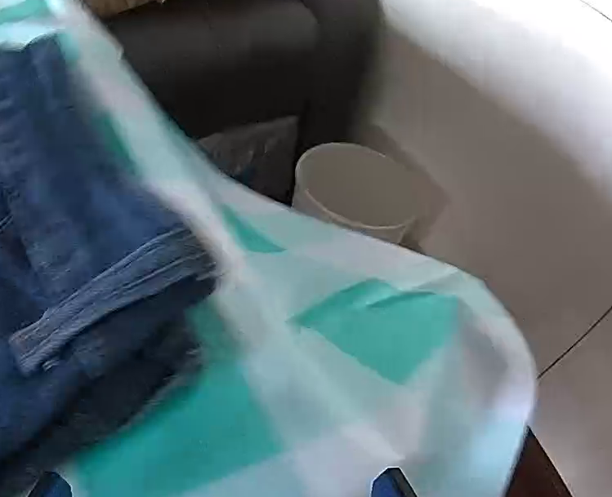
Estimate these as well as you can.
Q1. Looking at this photo, what's the depth of pixel x=212, y=98?
A1. 75.4 centimetres.

Q2. Based on this photo, what's the distance between pixel x=498, y=65 and pixel x=212, y=51?
A2. 43.9 centimetres.

Q3. quick q: pixel x=584, y=2 farther from cam than pixel x=212, y=51? Return a boolean.
A3. False

Q4. Could you check if pixel x=587, y=117 is closer to the camera than 29 centimetres? Return a boolean.
A4. False

